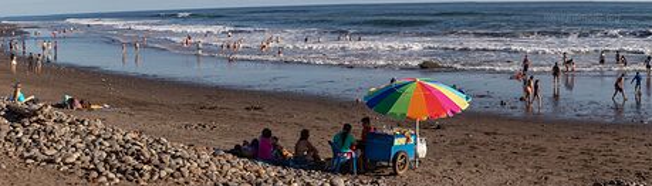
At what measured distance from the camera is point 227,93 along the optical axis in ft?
72.7

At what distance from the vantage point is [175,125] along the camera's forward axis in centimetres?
1525

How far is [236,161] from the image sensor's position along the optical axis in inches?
407

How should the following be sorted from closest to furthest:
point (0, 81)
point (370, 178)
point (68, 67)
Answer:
point (370, 178) → point (0, 81) → point (68, 67)

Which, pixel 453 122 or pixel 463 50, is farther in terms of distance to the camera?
pixel 463 50

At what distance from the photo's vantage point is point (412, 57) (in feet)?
115

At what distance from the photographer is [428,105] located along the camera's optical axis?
35.4ft

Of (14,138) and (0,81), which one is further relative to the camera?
(0,81)

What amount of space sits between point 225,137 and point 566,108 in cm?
924

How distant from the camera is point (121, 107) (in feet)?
60.7

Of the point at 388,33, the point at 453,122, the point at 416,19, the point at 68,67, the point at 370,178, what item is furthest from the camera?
the point at 416,19

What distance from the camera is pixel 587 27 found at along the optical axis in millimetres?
58809

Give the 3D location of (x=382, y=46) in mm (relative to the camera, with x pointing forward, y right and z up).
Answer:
(43335, 3471, 2866)

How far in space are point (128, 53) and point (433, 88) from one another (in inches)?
1261

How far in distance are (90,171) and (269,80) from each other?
16749 millimetres

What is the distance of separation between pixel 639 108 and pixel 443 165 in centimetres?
893

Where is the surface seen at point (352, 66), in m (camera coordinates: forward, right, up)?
(30.61, 1.16, 1.17)

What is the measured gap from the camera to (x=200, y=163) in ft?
31.0

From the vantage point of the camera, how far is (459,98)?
441 inches

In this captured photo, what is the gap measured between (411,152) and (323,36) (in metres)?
45.9

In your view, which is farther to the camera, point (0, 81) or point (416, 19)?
point (416, 19)

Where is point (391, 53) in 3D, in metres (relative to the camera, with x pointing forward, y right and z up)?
(38.06, 3.51, 2.14)

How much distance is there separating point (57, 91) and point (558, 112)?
588 inches
